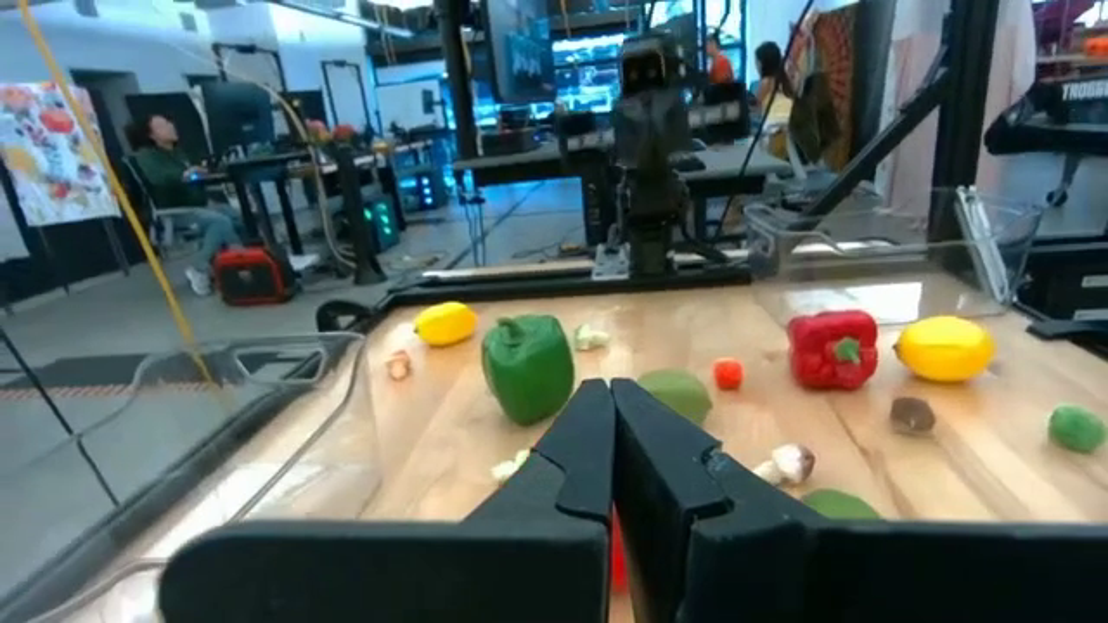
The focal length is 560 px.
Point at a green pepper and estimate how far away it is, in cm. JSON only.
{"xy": [525, 346], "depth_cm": 44.4}
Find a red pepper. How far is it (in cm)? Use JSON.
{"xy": [833, 336], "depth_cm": 45.3}
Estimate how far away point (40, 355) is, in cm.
340.8
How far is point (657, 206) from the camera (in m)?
0.71
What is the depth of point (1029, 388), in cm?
43.5
